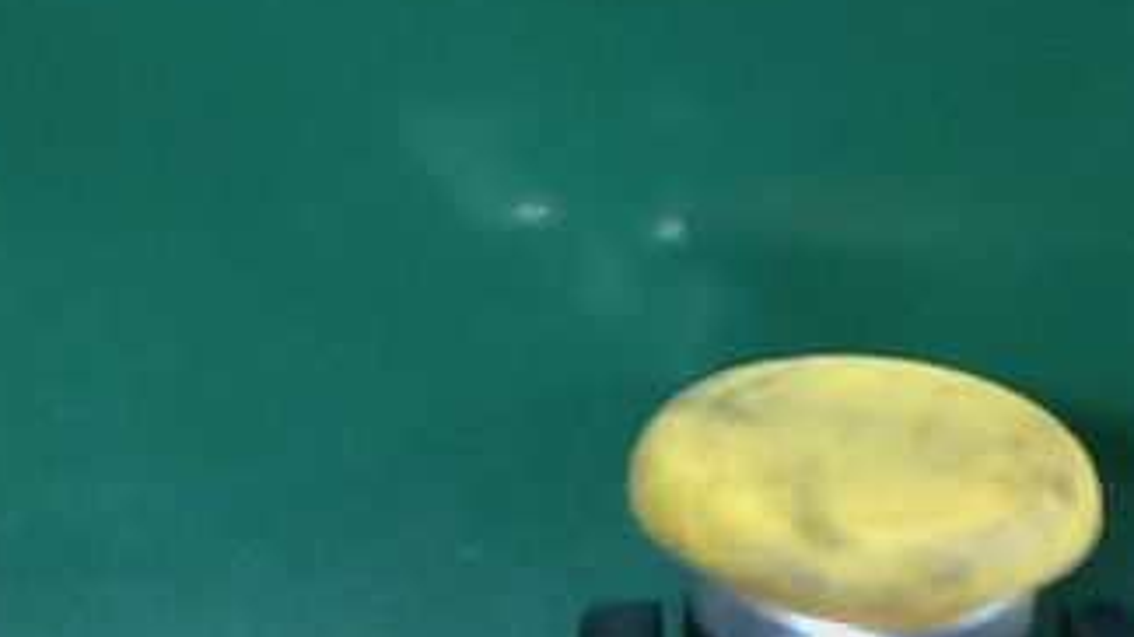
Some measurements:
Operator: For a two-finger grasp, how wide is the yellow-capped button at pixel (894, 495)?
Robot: About 4.0 centimetres
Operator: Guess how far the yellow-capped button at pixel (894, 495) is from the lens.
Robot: About 13.4 centimetres
